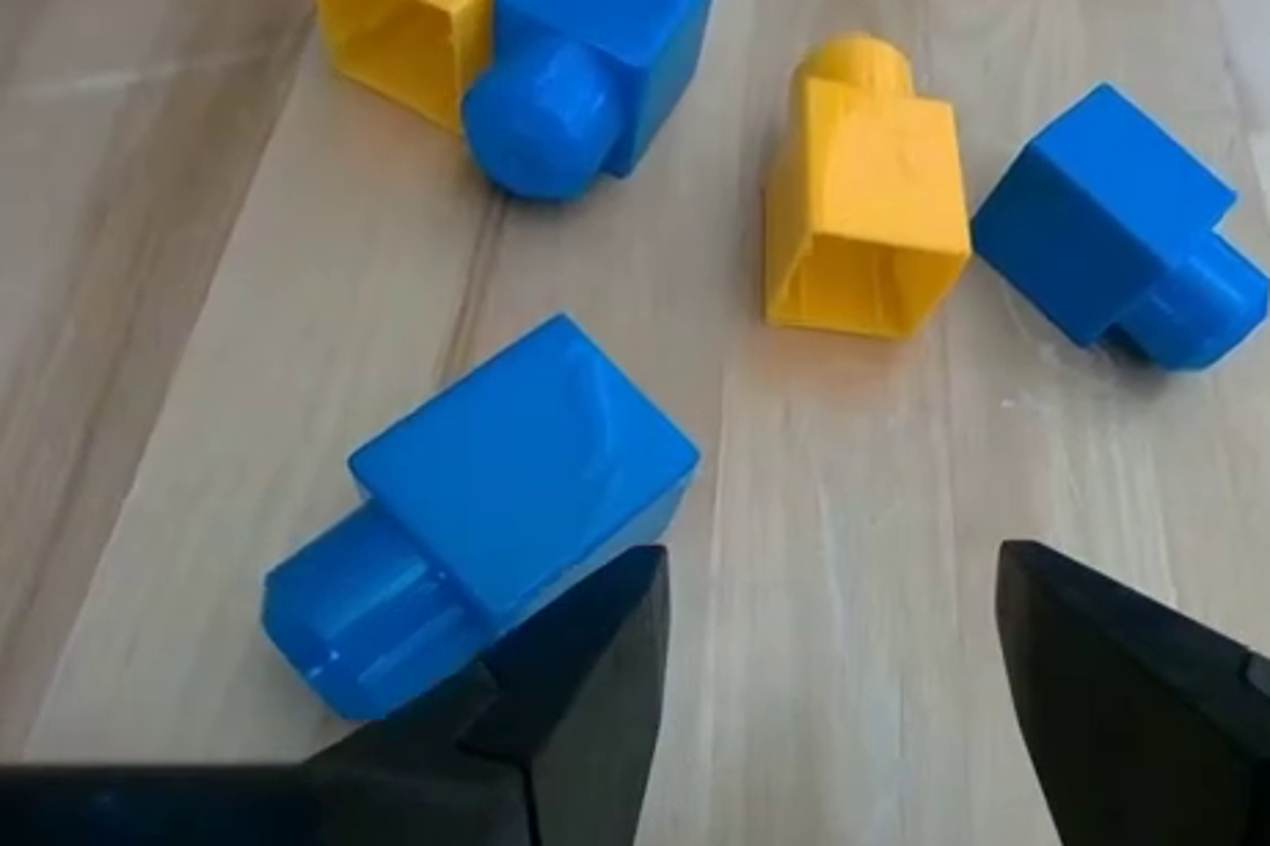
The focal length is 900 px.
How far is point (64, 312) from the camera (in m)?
0.149
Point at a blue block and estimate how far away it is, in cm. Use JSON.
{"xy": [488, 522], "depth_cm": 12.0}
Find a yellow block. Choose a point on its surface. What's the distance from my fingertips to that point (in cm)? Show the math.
Where the fingertips would meet: at (833, 579), depth ≈ 10.9 cm
Yellow block: at (863, 188), depth ≈ 16.1 cm
Forward = object depth − fingertip depth = 16.1 − 10.9 = 5.2 cm
Right of the fingertips ≈ 1.0 cm
Down from the fingertips ≈ -6.1 cm
Distance = √(forward² + right² + down²) = √(5.2² + 1.0² + (-6.1)²) = 8.1 cm
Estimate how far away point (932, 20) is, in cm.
23.6
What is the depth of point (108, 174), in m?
0.162
